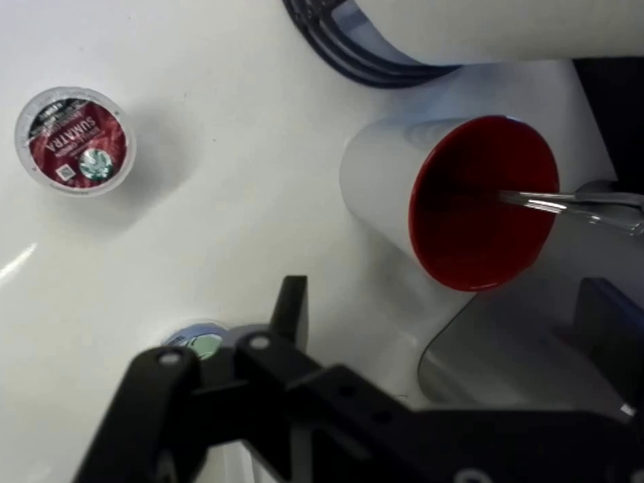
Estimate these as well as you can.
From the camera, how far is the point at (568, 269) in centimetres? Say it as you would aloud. thirty-six centimetres
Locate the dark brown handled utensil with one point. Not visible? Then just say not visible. not visible
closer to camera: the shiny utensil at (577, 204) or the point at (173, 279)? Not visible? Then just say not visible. the shiny utensil at (577, 204)
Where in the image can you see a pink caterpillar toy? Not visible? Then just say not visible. not visible
